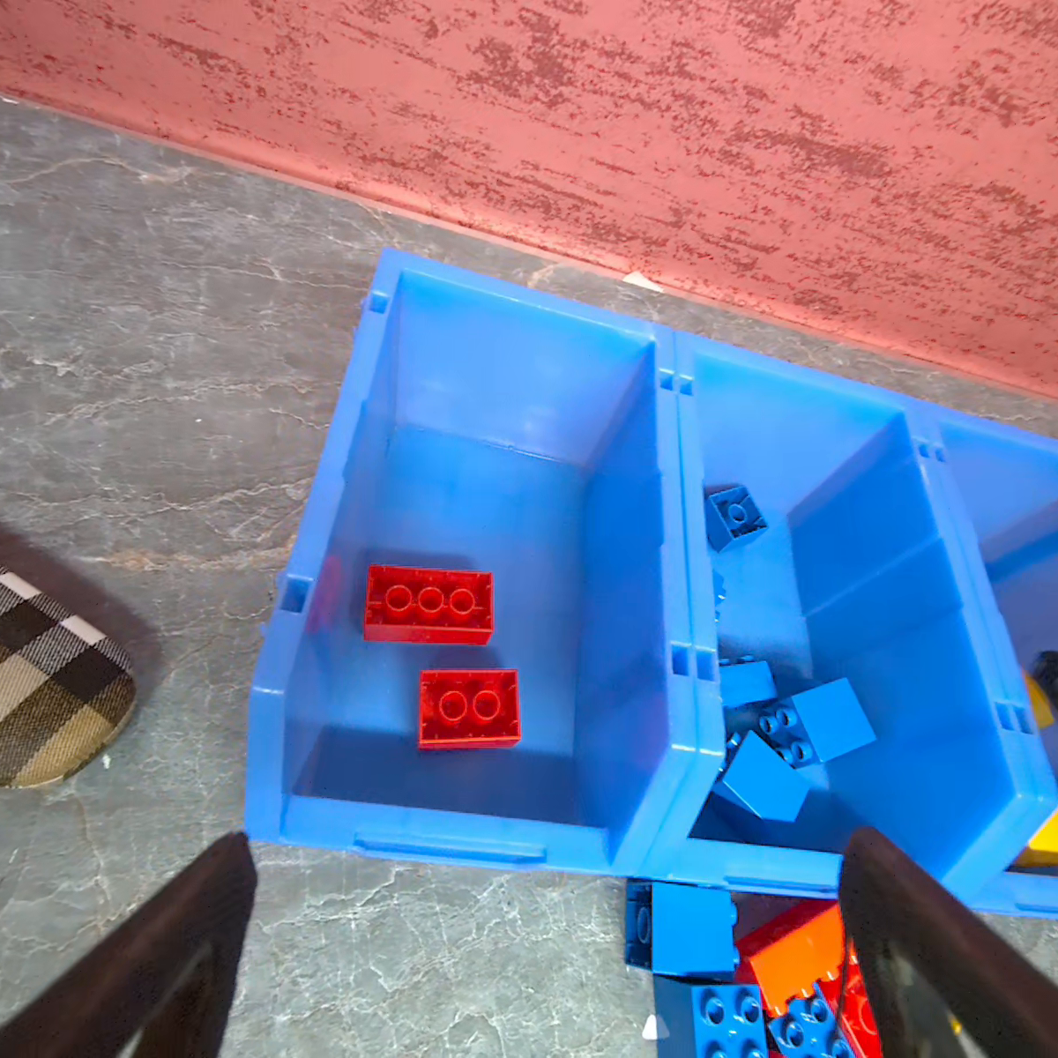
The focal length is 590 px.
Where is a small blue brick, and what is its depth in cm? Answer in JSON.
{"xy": [714, 1016], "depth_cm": 24.2}
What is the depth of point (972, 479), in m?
0.384
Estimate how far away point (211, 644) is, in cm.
29.0
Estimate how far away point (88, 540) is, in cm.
29.7
